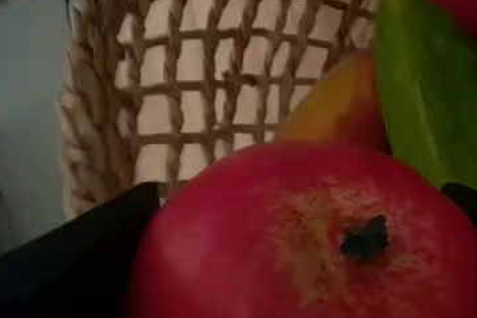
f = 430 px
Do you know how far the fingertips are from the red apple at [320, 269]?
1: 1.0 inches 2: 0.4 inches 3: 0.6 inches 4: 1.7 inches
4
